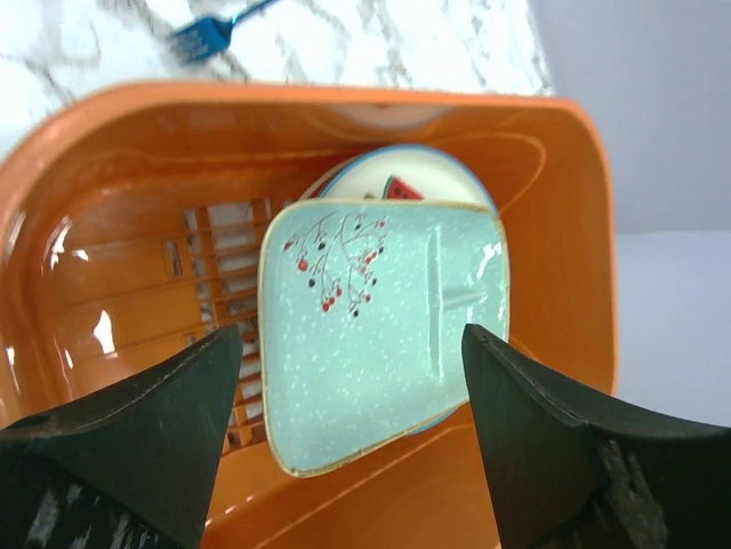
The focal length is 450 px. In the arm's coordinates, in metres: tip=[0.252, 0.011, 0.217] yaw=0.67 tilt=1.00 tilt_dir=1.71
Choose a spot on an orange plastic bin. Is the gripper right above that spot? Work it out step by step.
Orange plastic bin: pixel (122, 265)
Going straight down, the gripper lands at: (263, 314)
Gap right in the image ≈ -0.035 m
Gap up in the image ≈ 0.020 m
Image right, in the arm's axes = (cos(yaw), sin(yaw)) = (cos(0.67), sin(0.67)) = (0.784, 0.621)
Image up, in the arm's axes = (-sin(yaw), cos(yaw)) = (-0.621, 0.784)
Move = gap right × image right + gap up × image up = -0.035 × (0.784, 0.621) + 0.020 × (-0.621, 0.784) = (-0.040, -0.006) m
Target = tip + move = (0.252, 0.011) + (-0.040, -0.006) = (0.212, 0.005) m
Distance to move = √((-0.040)² + (-0.006)²) = 0.040 m
Lined up (within 0.02 m)? 0.040 ≥ 0.02, so no
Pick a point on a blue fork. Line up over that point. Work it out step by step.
Blue fork: pixel (203, 39)
Going straight down, the gripper lands at: (263, 314)
Gap right in the image ≈ 0.023 m (measured parallel to the ground, though from here the point appears left of the landing spot)
Gap up in the image ≈ 0.176 m
Image right, in the arm's axes = (cos(yaw), sin(yaw)) = (cos(0.67), sin(0.67)) = (0.784, 0.621)
Image up, in the arm's axes = (-sin(yaw), cos(yaw)) = (-0.621, 0.784)
Move = gap right × image right + gap up × image up = 0.023 × (0.784, 0.621) + 0.176 × (-0.621, 0.784) = (-0.091, 0.152) m
Target = tip + move = (0.252, 0.011) + (-0.091, 0.152) = (0.161, 0.163) m
Distance to move = √((-0.091)² + 0.152²) = 0.177 m
Lined up before the move (within 0.02 m)? 0.177 ≥ 0.02, so no
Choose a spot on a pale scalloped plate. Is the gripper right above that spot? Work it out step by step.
Pale scalloped plate: pixel (374, 285)
Going straight down, the gripper lands at: (263, 314)
Gap right in the image ≈ 0.082 m
Gap up in the image ≈ 0.007 m
Image right, in the arm's axes = (cos(yaw), sin(yaw)) = (cos(0.67), sin(0.67)) = (0.784, 0.621)
Image up, in the arm's axes = (-sin(yaw), cos(yaw)) = (-0.621, 0.784)
Move = gap right × image right + gap up × image up = 0.082 × (0.784, 0.621) + 0.007 × (-0.621, 0.784) = (0.060, 0.056) m
Target = tip + move = (0.252, 0.011) + (0.060, 0.056) = (0.312, 0.067) m
Distance to move = √(0.060² + 0.056²) = 0.082 m
Lined up (within 0.02 m)? 0.082 ≥ 0.02, so no
